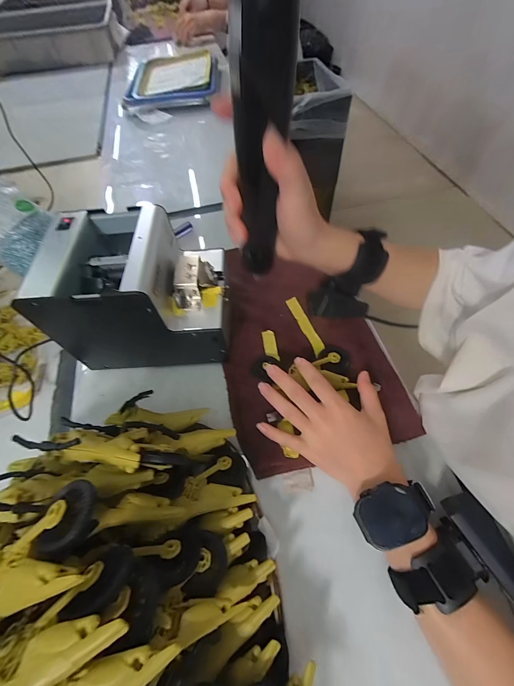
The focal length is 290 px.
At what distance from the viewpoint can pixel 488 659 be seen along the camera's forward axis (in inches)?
7.93

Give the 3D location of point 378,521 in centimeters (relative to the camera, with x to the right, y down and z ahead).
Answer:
(10.0, 14.6, 23.8)

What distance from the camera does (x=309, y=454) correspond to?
11.63 inches

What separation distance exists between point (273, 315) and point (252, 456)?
0.19m

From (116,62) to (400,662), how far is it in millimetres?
1571

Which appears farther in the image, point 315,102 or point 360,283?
point 315,102

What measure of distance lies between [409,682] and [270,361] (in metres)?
0.30

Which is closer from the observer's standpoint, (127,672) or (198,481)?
(127,672)

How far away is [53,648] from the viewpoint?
0.430 feet

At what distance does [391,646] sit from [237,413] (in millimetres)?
235

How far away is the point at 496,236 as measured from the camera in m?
1.53

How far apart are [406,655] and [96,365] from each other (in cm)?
41.4

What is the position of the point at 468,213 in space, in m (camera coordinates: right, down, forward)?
(1.084, -0.662, 1.492)

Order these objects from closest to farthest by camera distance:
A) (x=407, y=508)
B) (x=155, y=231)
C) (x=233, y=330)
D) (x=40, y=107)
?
(x=407, y=508)
(x=155, y=231)
(x=233, y=330)
(x=40, y=107)

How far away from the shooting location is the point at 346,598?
25.3 centimetres

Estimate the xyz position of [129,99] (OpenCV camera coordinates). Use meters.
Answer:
(-0.330, -0.629, 0.752)

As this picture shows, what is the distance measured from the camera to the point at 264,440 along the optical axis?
31.5cm

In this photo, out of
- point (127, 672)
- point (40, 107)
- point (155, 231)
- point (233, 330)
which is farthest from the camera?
point (40, 107)

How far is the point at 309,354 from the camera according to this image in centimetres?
37.0

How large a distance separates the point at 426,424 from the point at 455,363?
0.235ft

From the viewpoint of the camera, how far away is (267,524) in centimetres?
26.3

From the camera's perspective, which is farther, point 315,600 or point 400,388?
point 400,388

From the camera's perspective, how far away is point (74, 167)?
2.172 ft
